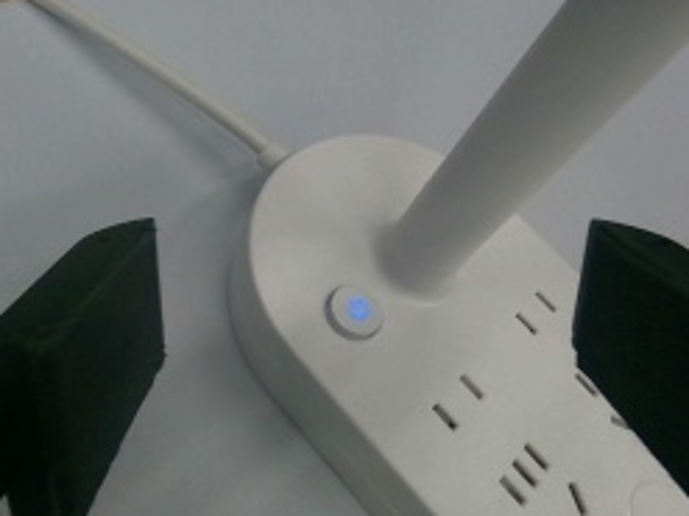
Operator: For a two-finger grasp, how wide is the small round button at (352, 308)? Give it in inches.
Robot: It measures about 0.6 in.
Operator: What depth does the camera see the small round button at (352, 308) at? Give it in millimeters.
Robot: It's about 165 mm away.
